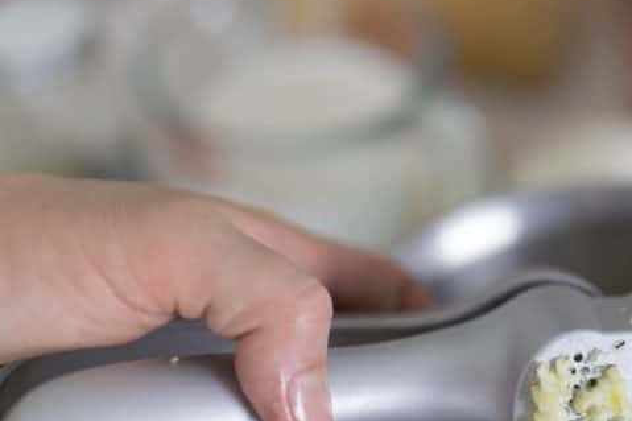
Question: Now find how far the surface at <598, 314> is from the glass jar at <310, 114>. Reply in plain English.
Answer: Roughly 0.268 meters.

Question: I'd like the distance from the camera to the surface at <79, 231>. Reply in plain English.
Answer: The camera is 0.525 meters from the surface at <79, 231>.

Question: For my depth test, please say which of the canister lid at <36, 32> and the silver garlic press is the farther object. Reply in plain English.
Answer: the canister lid

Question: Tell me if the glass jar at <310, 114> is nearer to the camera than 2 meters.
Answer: Yes.

